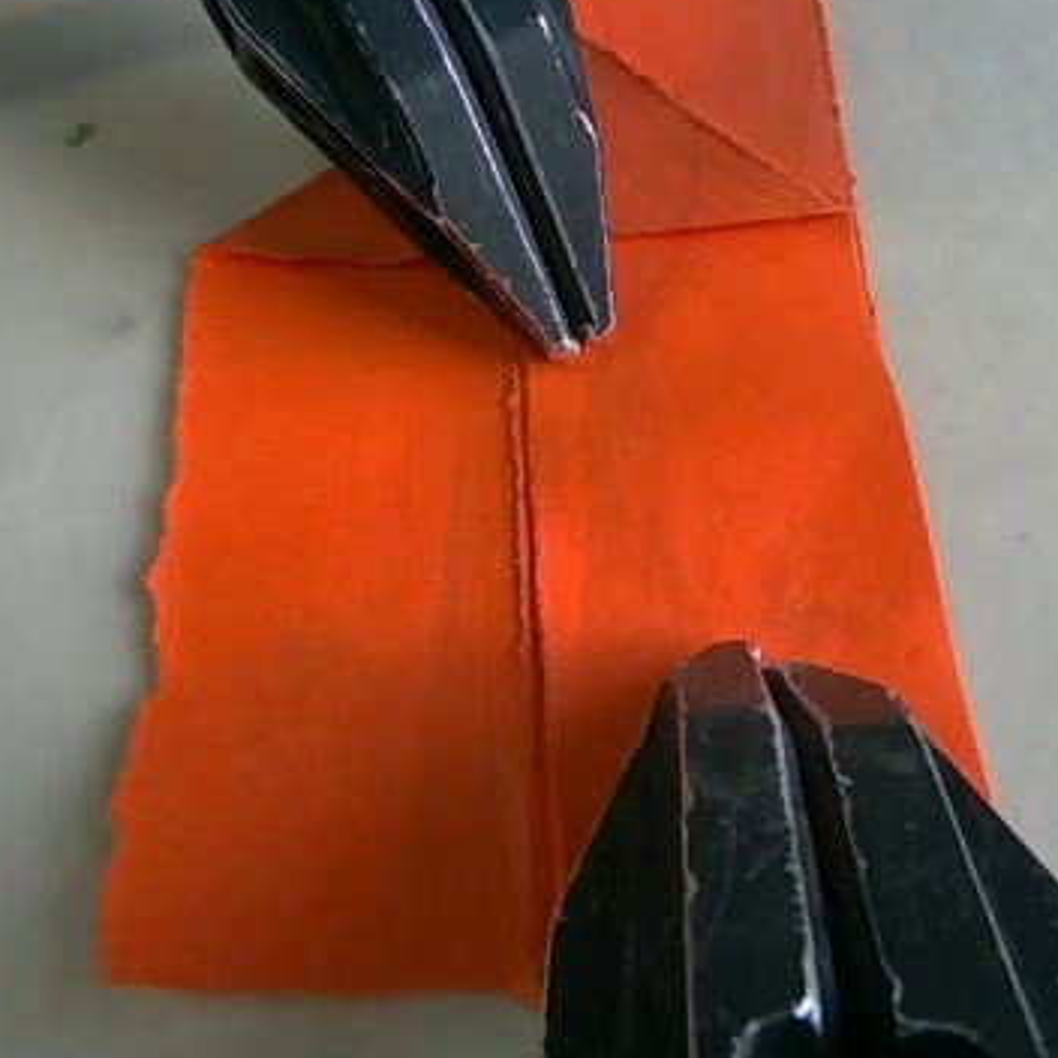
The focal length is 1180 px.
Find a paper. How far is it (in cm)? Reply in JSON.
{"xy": [452, 548], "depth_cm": 11.3}
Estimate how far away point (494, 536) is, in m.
0.11
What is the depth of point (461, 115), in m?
0.11
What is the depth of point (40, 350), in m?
0.12
